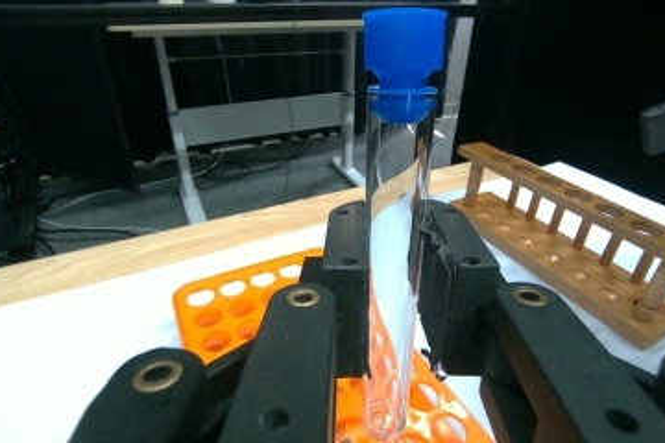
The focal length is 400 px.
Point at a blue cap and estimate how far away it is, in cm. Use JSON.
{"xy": [405, 30], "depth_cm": 6.3}
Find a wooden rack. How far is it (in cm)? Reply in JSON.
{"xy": [630, 301], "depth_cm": 34.0}
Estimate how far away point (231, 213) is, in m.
1.679
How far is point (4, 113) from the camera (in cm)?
156.8
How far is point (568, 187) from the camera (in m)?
0.363
